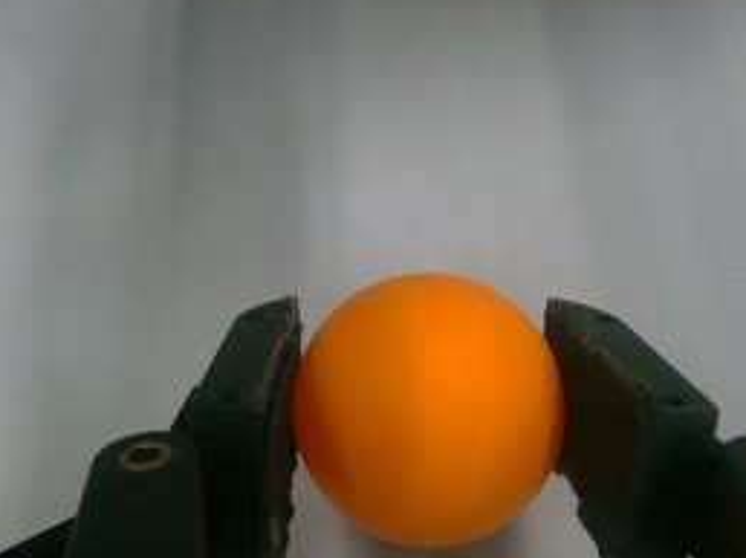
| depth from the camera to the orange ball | 2.9 inches |
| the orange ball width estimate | 1.4 inches |
